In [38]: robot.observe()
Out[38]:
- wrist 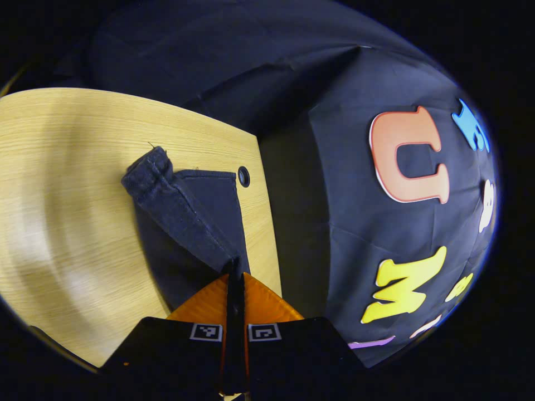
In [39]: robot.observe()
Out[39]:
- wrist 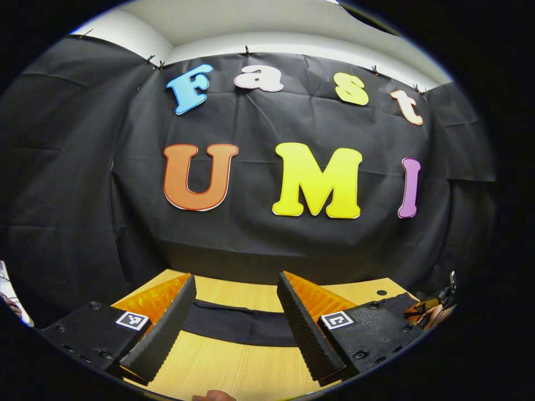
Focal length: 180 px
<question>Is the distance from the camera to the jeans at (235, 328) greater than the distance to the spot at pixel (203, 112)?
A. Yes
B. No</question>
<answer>B</answer>
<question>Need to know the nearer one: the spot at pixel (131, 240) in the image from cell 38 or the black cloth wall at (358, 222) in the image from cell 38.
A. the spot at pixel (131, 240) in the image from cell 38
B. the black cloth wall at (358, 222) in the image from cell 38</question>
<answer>A</answer>
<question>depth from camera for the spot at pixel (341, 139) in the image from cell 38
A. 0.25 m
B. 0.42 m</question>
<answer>B</answer>
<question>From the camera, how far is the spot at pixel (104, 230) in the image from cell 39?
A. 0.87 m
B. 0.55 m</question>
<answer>B</answer>
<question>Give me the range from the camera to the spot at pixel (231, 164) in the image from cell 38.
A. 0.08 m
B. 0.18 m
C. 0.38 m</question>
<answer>C</answer>
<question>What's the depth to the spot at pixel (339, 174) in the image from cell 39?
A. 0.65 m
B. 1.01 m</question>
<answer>A</answer>
